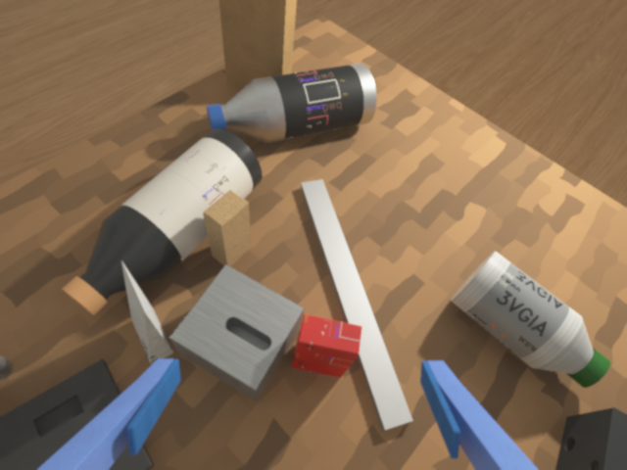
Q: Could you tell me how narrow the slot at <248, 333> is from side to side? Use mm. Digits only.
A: 11
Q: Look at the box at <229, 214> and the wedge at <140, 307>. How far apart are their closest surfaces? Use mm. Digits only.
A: 68
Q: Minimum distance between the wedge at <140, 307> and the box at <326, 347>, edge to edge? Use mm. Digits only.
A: 95
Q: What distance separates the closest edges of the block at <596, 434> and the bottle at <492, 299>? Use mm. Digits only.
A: 18
